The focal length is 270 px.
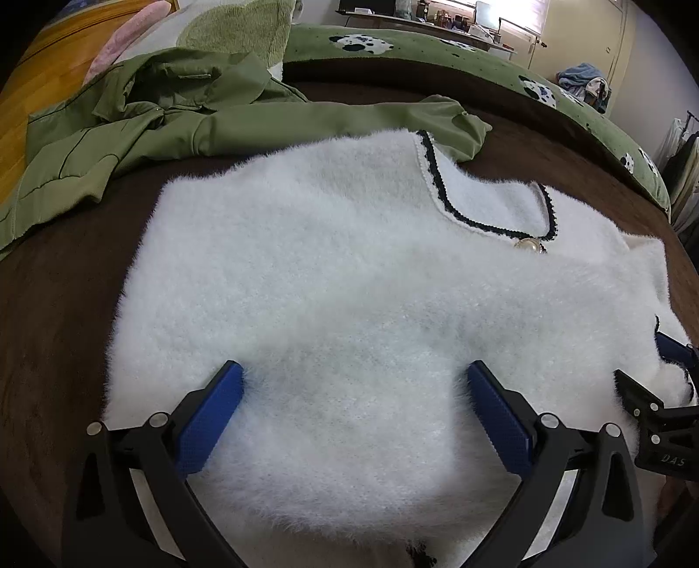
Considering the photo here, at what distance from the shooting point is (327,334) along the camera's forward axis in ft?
0.343

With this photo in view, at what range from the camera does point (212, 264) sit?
4.62 inches

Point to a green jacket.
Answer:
(144, 122)

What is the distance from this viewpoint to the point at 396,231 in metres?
0.158

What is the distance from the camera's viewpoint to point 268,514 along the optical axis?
6.8cm

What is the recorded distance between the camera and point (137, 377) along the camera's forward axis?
0.085 metres

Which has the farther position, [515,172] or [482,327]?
[515,172]

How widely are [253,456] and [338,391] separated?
41 millimetres

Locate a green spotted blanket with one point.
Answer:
(501, 64)

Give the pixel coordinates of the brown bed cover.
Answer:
[57,315]

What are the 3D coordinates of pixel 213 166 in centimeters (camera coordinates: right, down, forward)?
(-13.0, -11.7, 21.0)

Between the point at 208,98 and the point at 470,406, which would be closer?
the point at 470,406

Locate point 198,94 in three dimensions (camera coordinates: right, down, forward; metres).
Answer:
(-0.248, -0.319, 0.297)

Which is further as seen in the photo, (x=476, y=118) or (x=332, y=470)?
(x=476, y=118)

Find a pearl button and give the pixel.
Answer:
[527, 243]

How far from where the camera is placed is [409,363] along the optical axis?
0.101m

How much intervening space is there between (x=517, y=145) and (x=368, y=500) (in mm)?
482

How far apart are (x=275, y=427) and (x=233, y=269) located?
0.074 metres

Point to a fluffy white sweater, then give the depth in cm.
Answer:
(331, 279), 12.4 cm

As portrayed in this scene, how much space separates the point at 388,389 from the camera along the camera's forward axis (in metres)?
0.095

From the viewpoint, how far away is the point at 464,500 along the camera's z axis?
72mm
